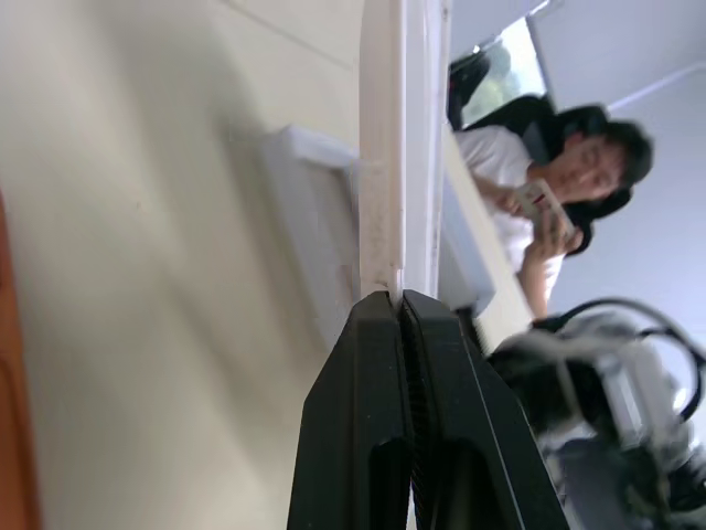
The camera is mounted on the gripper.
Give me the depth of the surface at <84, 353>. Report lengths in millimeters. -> Approx. 117mm
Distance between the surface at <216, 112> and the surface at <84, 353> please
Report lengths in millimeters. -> Approx. 134mm
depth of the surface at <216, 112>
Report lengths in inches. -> Approx. 8.2in
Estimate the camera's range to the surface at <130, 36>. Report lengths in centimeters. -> Approx. 17.8cm
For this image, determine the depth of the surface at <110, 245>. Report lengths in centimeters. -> Approx. 13.7cm
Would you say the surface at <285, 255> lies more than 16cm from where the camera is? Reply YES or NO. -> YES
